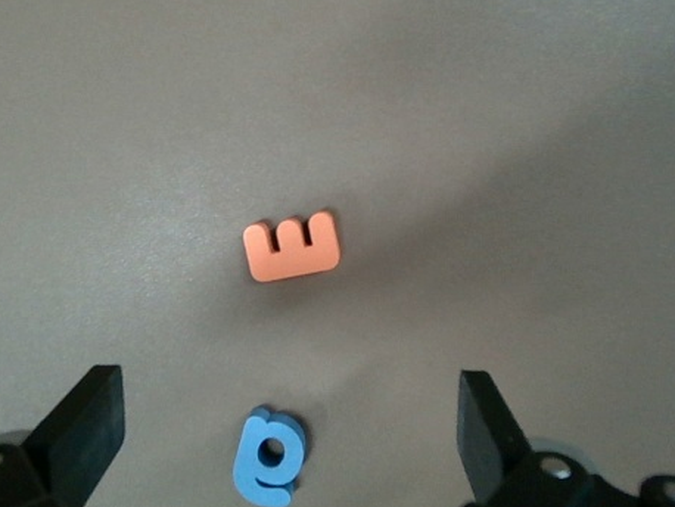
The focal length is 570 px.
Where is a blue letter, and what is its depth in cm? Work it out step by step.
Location: (266, 476)
Opposite edges: (238, 450), (301, 468)
Apparent size = sqrt((301 - 238)^2 + (468 - 450)^2) = 66 px
Actual size: about 2.4 cm
Depth = focal length * actual size / apparent size = 570 * 2.4 / 66 = 20.7 cm
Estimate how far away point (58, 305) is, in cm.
21.6
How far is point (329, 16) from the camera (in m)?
0.200
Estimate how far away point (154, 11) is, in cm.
20.5
